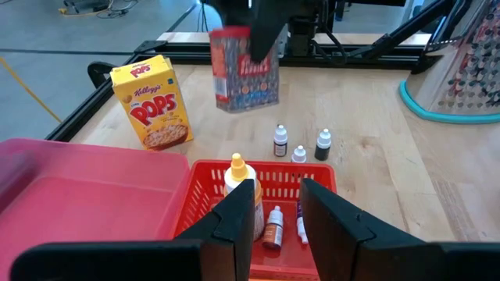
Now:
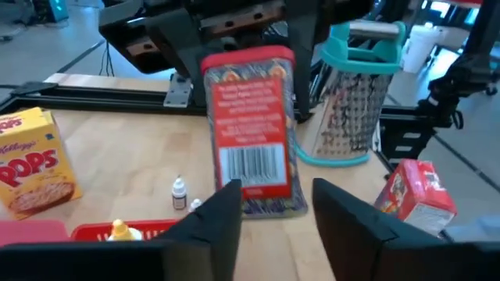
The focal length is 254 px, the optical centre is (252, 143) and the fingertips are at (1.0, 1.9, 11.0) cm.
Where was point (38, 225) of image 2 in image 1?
[167, 157]
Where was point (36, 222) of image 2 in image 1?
[165, 154]
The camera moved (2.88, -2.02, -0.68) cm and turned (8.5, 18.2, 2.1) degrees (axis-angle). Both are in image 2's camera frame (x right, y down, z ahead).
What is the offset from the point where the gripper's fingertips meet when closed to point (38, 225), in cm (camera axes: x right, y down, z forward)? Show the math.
Match in image 1: (167, 157)
Lens distortion: small, but the shift is too small to rely on once the turn is undone
Depth ≈ 24.0 cm
Right of the camera ≈ -20.5 cm
Down from the camera ≈ 7.9 cm
Offset = (right, down, depth) - fingertips = (-20.5, 7.9, 24.0) - (1.0, 1.9, 11.0) = (-21.5, 6.0, 13.0) cm
Between the fingers? no
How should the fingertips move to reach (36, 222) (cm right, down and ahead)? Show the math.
Match in image 1: (165, 154)
Lens distortion: small, but the shift is too small to rely on once the turn is undone
Depth ≈ 23.7 cm
Right of the camera ≈ -20.4 cm
Down from the camera ≈ 7.5 cm
Offset = (right, down, depth) - fingertips = (-20.4, 7.5, 23.7) - (1.0, 1.9, 11.0) = (-21.4, 5.6, 12.7) cm
Between the fingers? no
